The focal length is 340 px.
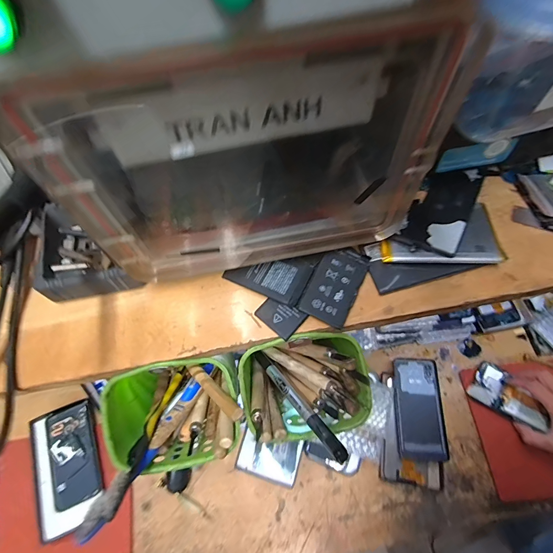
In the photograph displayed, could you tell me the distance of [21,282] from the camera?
10.81 inches

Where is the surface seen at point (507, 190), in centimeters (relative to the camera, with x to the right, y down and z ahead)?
(21.0, -7.8, 30.6)

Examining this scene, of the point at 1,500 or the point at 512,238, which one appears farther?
the point at 1,500

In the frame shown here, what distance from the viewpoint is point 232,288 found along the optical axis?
277 millimetres

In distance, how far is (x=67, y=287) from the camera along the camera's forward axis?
25.9cm

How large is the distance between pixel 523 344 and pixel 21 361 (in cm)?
74.6

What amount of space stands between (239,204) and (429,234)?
0.195 m

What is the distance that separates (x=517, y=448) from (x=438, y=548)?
63.4cm

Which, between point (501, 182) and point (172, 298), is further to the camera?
point (501, 182)

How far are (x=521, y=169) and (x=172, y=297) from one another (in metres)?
0.333

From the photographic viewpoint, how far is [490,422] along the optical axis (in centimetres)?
55.5

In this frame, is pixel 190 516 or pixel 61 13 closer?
pixel 61 13

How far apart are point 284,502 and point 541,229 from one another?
512mm

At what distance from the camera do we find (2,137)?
0.449ft

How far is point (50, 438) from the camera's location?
584mm

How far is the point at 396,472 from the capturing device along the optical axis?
1.735 feet

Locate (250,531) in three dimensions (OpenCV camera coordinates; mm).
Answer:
(-40, 395, 521)

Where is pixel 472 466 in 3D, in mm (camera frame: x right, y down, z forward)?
(313, 303, 535)

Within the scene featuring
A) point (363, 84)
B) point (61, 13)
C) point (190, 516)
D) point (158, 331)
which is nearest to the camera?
point (61, 13)

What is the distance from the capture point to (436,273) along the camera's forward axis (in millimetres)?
269

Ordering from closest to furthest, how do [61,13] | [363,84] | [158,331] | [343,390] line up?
[61,13], [363,84], [158,331], [343,390]

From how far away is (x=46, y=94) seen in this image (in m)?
0.129

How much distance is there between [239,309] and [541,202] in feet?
0.881
